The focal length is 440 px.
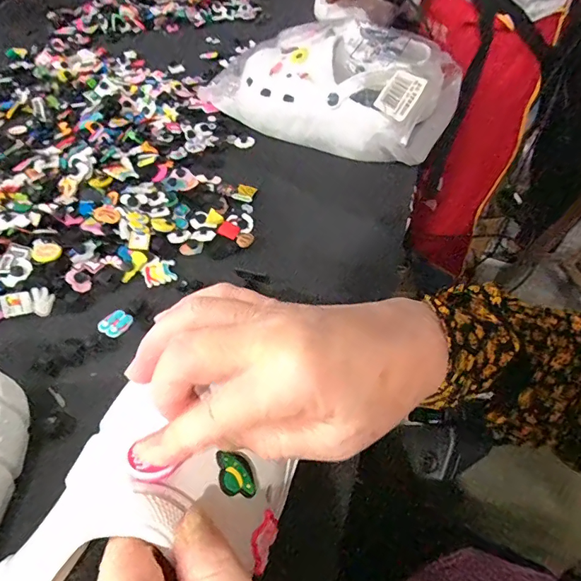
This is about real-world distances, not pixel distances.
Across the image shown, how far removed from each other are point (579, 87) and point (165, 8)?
940 millimetres

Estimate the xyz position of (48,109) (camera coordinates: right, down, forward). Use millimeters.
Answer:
(-359, -268, 648)

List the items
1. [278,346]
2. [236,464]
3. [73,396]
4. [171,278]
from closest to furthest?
[278,346]
[236,464]
[73,396]
[171,278]

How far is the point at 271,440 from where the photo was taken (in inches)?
7.31

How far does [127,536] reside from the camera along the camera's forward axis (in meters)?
0.164

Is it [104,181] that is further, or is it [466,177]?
[466,177]

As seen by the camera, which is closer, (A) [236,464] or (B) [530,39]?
(A) [236,464]

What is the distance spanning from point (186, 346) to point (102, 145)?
49.1 centimetres

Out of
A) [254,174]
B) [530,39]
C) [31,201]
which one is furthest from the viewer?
[530,39]

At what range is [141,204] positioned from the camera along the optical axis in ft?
1.645

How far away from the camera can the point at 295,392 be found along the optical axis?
17.0 cm

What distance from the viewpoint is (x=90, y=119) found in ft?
2.055

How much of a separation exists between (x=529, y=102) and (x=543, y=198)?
69.8 centimetres

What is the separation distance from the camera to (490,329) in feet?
0.733

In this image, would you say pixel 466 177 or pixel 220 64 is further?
pixel 466 177

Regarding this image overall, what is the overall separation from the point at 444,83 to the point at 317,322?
22.84 inches

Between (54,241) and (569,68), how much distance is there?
1063 mm

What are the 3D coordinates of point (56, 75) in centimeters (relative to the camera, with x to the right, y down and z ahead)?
(-39.1, -36.0, 73.1)

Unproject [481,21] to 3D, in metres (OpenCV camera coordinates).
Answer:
(0.300, -0.422, 0.686)

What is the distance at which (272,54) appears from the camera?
61.3 centimetres

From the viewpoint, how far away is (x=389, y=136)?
0.514m

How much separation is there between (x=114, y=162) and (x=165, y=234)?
15.0cm

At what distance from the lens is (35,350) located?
1.233 feet
